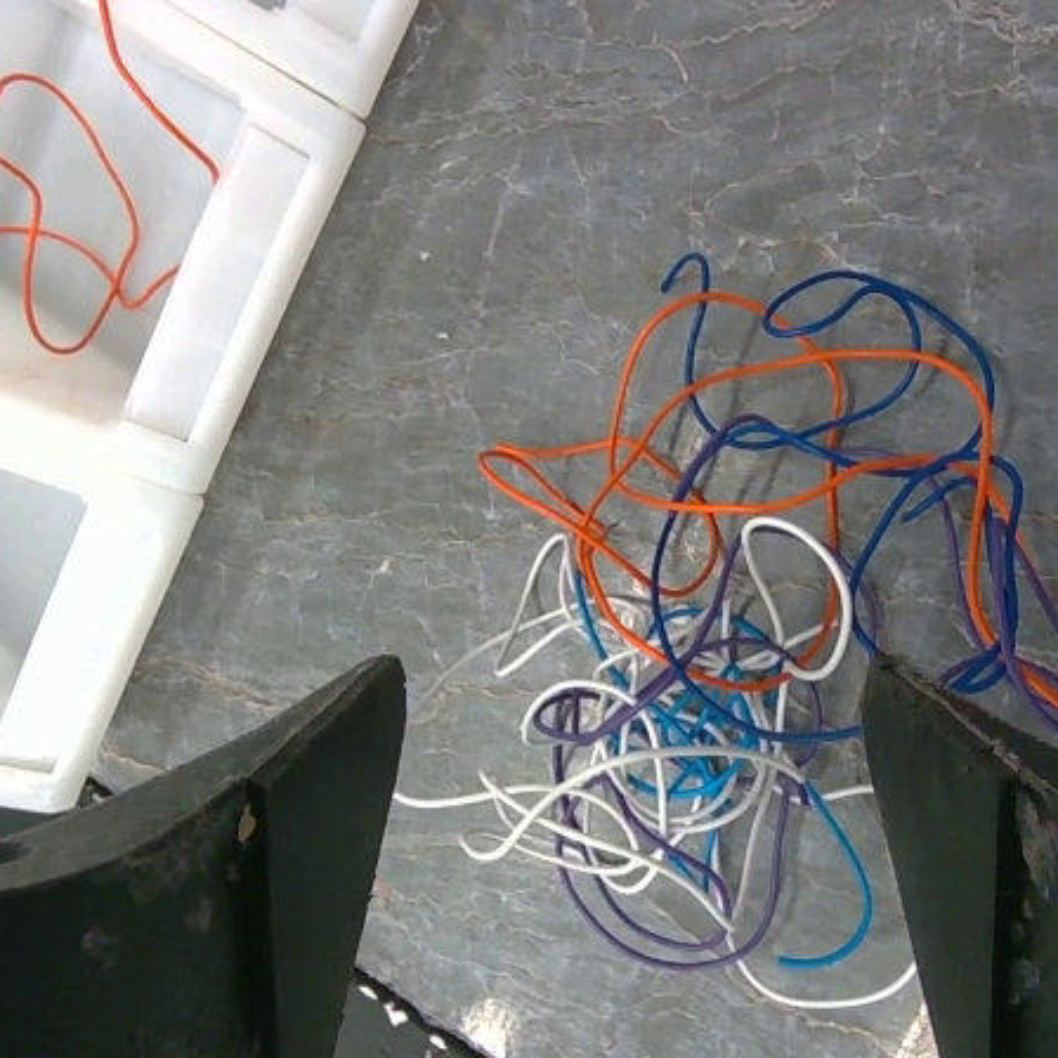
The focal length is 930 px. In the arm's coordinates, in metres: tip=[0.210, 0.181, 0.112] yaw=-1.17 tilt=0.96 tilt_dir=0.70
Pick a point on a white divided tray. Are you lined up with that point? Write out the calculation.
White divided tray: pixel (334, 46)
Spot straight below the gripper: (772, 645)
Gap right in the image ≈ -0.105 m
Gap up in the image ≈ 0.157 m
Image right, in the arm's axes = (cos(yaw), sin(yaw)) = (cos(-1.17), sin(-1.17)) = (0.390, -0.921)
Image up, in the arm's axes = (-sin(yaw), cos(yaw)) = (0.921, 0.390)
Move = gap right * image right + gap up * image up = -0.105 * (0.390, -0.921) + 0.157 * (0.921, 0.390) = (0.104, 0.158) m
Target = tip + move = (0.210, 0.181) + (0.104, 0.158) = (0.314, 0.339) m
Length of the move = sqrt(0.104^2 + 0.158^2) = 0.189 m
Lined up (within 0.02 m)? 0.189 >= 0.02, so no
